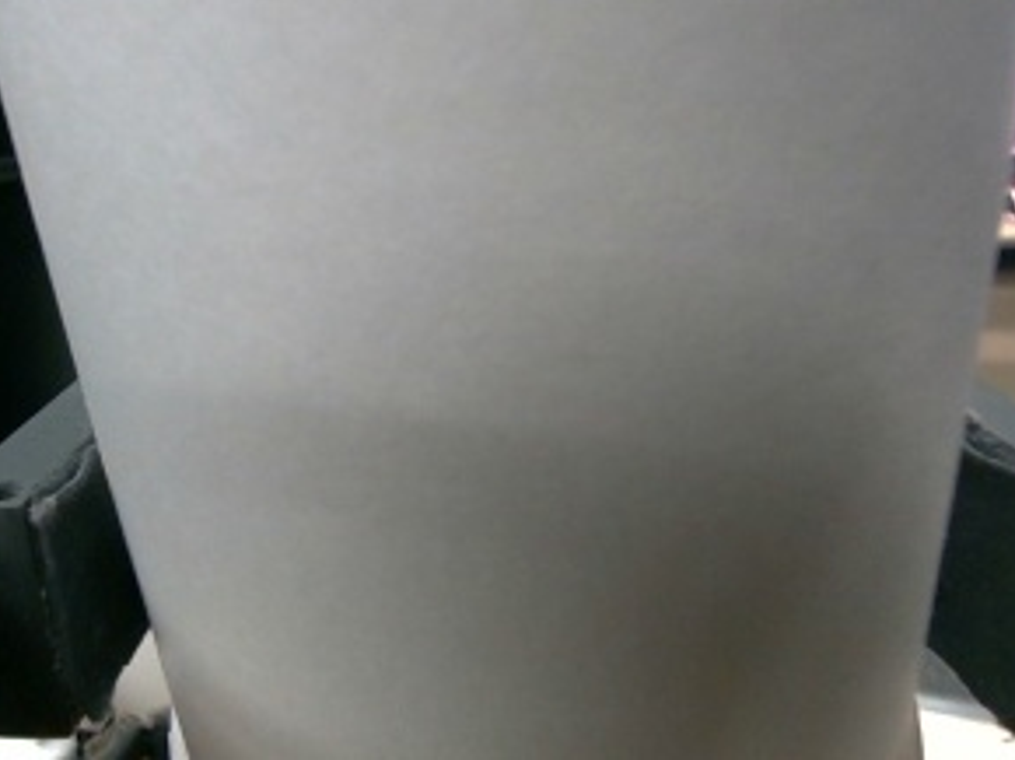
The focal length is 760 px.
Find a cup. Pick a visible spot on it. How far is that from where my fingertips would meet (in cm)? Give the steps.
Where the fingertips would meet: pixel (509, 383), depth ≈ 11.2 cm
Cup: pixel (516, 341), depth ≈ 4.4 cm
Forward = object depth - fingertip depth = 4.4 - 11.2 = -6.8 cm
Right of the fingertips ≈ -0.5 cm
Down from the fingertips ≈ -0.6 cm
Straight-line distance = √(forward² + right² + down²) = √((-6.8)² + (-0.5)² + (-0.6)²) = 6.8 cm
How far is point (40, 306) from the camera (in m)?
1.354
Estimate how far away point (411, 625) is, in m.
0.052
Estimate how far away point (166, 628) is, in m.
0.065
